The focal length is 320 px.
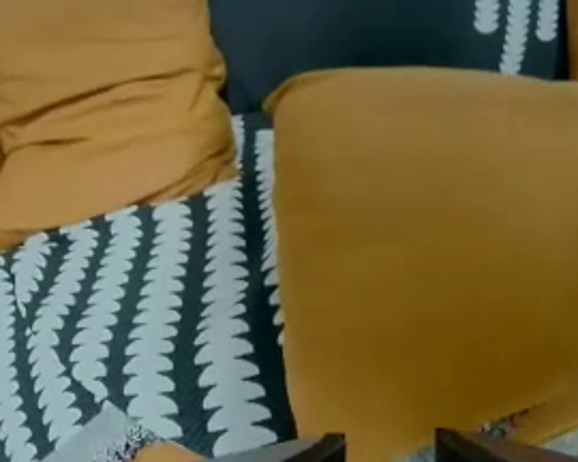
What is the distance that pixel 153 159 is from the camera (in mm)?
390

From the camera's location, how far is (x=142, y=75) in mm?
419

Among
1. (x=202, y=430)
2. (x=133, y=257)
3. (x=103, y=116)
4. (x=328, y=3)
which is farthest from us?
(x=328, y=3)

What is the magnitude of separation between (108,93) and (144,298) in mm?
289

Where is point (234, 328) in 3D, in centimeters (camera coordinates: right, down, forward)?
(-4.5, 7.7, 25.6)

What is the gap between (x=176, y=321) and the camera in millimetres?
272

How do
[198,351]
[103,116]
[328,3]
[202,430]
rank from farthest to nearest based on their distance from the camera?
[328,3], [103,116], [198,351], [202,430]

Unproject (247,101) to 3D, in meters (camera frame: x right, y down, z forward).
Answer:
(-0.074, -0.215, 0.544)

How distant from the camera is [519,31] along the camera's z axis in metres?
0.452

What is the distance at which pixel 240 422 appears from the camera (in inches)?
7.96

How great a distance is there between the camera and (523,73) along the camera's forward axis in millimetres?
487

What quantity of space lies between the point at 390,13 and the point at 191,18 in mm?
299

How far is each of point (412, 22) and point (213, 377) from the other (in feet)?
1.877

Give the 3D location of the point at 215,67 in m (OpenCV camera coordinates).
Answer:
(-0.112, -0.235, 0.463)

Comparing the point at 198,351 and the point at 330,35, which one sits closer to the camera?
the point at 198,351

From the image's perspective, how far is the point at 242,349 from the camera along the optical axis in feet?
0.791

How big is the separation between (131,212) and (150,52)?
0.216 meters

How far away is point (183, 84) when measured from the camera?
1.405 ft

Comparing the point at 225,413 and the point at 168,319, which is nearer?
the point at 225,413

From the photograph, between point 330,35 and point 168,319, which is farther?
point 330,35

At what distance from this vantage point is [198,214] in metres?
0.366

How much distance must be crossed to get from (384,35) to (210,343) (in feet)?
1.692

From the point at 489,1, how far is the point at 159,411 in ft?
2.356
